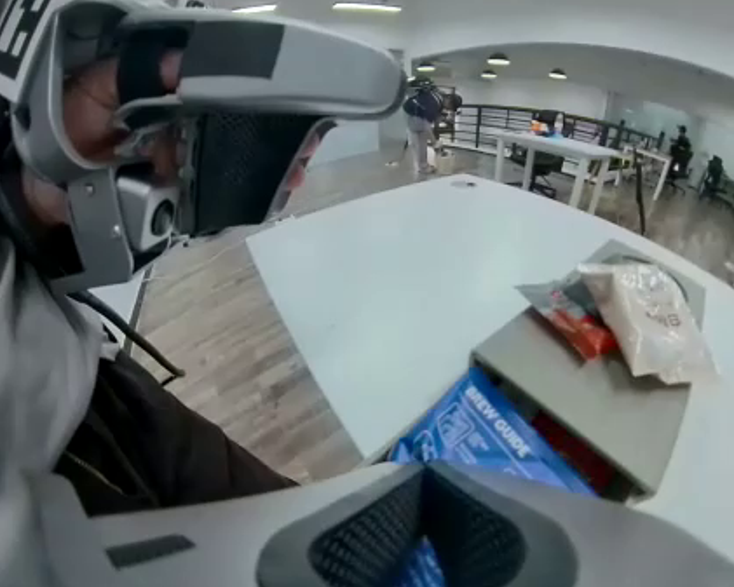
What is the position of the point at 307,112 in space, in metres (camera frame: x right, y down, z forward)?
(-0.025, -0.069, 0.095)

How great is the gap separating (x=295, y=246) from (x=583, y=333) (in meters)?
0.412

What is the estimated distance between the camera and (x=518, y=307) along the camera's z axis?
0.242m

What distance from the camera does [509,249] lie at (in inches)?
13.20

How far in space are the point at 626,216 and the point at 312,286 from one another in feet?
11.140

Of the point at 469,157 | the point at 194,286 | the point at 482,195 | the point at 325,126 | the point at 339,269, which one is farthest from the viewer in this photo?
the point at 469,157

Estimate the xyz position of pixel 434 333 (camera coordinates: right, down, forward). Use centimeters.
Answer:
(6.2, 3.7, 23.4)

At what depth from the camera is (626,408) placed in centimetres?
8.0

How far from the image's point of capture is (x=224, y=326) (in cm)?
158.2

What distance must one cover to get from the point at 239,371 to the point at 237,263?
1.231 metres

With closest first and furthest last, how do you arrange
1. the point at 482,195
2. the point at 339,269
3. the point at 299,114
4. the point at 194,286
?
the point at 299,114 < the point at 339,269 < the point at 482,195 < the point at 194,286

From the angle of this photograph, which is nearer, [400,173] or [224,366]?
[224,366]

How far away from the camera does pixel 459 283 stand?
0.291m

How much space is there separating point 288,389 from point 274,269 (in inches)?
35.47

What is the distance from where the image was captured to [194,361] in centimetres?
139.0

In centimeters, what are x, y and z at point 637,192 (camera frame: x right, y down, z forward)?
(239.2, -107.5, 161.2)

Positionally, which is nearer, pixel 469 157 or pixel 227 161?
pixel 227 161

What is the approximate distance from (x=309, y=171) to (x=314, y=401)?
4.831m

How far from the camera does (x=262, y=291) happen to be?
1809mm

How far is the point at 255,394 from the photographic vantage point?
1.143 metres

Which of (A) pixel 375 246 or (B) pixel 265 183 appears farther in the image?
(A) pixel 375 246

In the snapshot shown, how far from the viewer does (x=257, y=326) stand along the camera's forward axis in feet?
4.999

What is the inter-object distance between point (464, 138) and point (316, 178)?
319.0 cm
